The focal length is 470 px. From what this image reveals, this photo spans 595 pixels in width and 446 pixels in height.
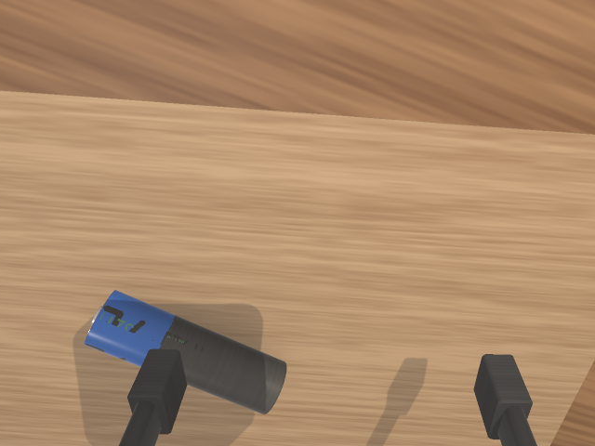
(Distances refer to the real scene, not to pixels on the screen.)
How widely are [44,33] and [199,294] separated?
0.095m

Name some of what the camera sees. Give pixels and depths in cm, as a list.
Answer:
- battery (197, 346): 17.0 cm

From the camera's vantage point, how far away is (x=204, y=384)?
171 mm

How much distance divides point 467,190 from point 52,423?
8.47 inches

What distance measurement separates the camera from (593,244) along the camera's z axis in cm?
14.8

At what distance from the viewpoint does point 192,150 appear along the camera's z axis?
14.5cm

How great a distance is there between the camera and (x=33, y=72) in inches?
5.46

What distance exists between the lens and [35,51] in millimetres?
135

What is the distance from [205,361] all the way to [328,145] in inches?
3.51

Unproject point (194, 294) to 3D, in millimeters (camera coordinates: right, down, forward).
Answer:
(-38, 26, 177)

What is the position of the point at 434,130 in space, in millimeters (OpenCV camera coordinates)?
(40, -27, 133)

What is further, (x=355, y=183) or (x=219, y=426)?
(x=219, y=426)

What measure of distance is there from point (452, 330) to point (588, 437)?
0.310 ft

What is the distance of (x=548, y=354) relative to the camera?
0.175 meters

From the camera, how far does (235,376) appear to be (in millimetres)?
171

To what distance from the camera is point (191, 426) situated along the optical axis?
221 millimetres
